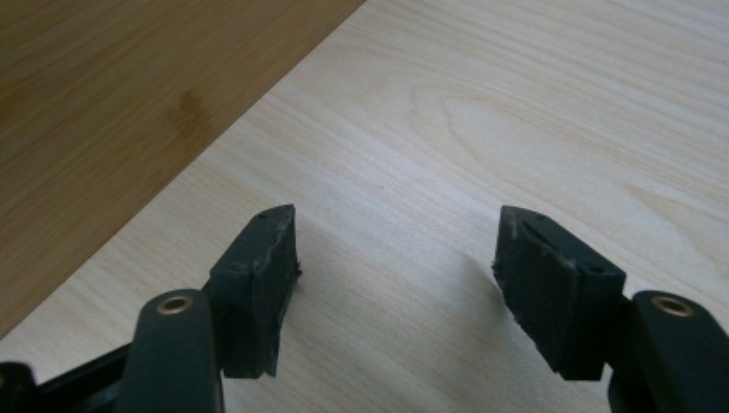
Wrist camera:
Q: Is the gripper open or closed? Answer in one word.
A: Open
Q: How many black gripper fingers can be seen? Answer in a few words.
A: Two gripper fingers
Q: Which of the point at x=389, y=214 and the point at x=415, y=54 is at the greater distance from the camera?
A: The point at x=415, y=54
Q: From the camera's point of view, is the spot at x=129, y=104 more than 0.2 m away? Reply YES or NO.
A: NO
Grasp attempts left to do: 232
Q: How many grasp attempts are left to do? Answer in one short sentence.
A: There are 232 grasp attempts left to do.
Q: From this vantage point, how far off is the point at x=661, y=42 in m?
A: ~0.163 m
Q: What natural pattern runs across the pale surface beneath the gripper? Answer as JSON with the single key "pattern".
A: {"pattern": "wood grain"}
